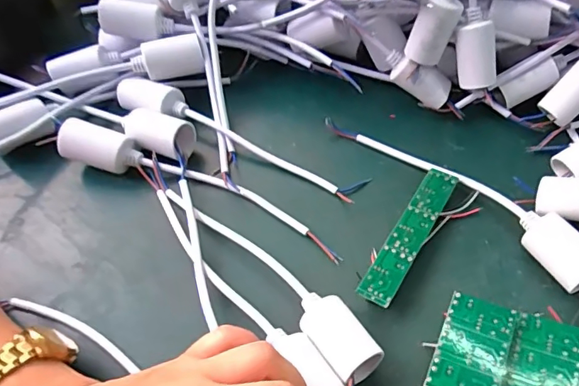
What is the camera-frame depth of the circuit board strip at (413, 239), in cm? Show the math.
Edge pixels: (442, 173), (369, 301)
True size parallel to the image plane ≈ 9.5 cm
Size in the image = sqrt((442 - 369)^2 + (301 - 173)^2) = 147 px
Focal length ≈ 490 px
Distance = focal length * true size / size in the image = 490 * 9.5 / 147 = 31.7 cm
